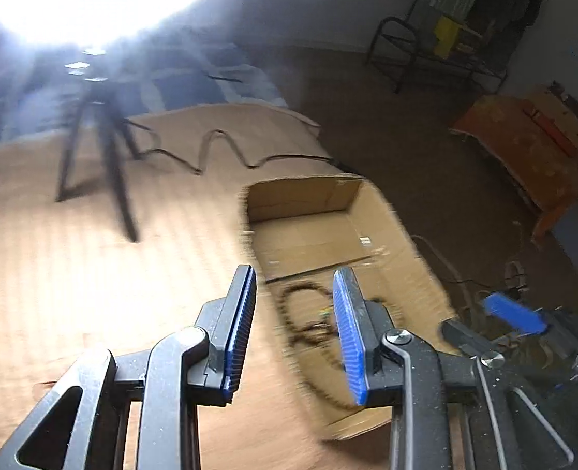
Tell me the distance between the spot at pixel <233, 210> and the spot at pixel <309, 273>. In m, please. 0.122
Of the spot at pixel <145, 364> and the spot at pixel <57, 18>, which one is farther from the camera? spot at pixel <57, 18>
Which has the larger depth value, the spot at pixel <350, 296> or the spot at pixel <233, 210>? spot at pixel <233, 210>
